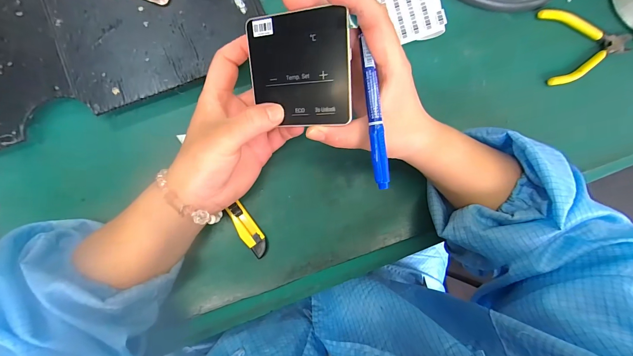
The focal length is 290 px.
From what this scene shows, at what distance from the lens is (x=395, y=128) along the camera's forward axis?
0.744ft

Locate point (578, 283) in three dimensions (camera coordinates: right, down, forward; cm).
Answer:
(20.6, 8.3, 22.7)

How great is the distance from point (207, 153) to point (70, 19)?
0.739ft

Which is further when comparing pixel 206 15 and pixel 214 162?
pixel 206 15

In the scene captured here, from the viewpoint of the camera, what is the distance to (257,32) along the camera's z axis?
212 millimetres

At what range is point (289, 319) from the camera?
32.5 cm

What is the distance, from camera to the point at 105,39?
0.925 ft

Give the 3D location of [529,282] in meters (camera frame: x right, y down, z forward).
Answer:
(0.187, 0.092, 0.253)

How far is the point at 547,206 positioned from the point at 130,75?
388 millimetres

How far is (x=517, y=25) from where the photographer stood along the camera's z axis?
347 mm

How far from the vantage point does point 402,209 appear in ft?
1.023

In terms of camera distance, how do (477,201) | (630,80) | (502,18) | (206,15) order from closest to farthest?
(477,201) → (206,15) → (502,18) → (630,80)

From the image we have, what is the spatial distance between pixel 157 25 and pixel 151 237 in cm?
21.2

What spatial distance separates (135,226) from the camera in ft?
0.726

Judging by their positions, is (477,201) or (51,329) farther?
(477,201)

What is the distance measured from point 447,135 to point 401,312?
0.168 metres

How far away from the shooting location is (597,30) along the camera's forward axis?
1.136 feet

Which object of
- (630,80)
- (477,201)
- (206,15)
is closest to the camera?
(477,201)

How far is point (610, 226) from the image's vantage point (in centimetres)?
25.7

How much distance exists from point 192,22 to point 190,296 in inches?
10.69

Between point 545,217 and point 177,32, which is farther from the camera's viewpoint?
point 177,32

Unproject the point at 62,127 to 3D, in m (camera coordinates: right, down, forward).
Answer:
(-0.245, -0.049, 0.279)

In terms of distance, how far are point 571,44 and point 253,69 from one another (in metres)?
0.396
